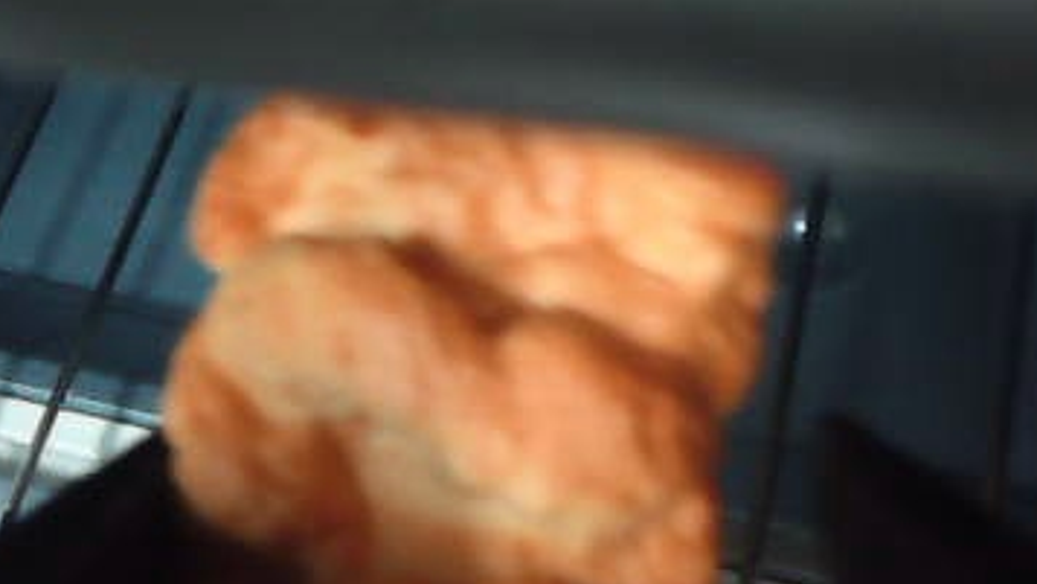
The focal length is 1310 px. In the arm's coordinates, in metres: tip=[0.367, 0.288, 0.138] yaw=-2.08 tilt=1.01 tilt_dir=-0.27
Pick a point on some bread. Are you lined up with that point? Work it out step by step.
Bread: pixel (463, 457)
Spot straight below the gripper: (509, 461)
Offset right in the picture ≈ 0.004 m
Offset up in the picture ≈ -0.008 m
Picture right, in the arm's axes = (cos(yaw), sin(yaw)) = (cos(-2.08), sin(-2.08)) = (-0.487, -0.873)
Picture up, in the arm's axes = (-sin(yaw), cos(yaw)) = (0.873, -0.487)
Move = offset right × picture right + offset up × picture up = 0.004 × (-0.487, -0.873) + (-0.008) × (0.873, -0.487) = (-0.009, 0.000) m
New position = tip + move = (0.367, 0.288) + (-0.009, 0.000) = (0.358, 0.288) m
Distance to move = √((-0.009)² + 0.000²) = 0.009 m
Lined up (within 0.02 m)? 0.009 < 0.02, so yes
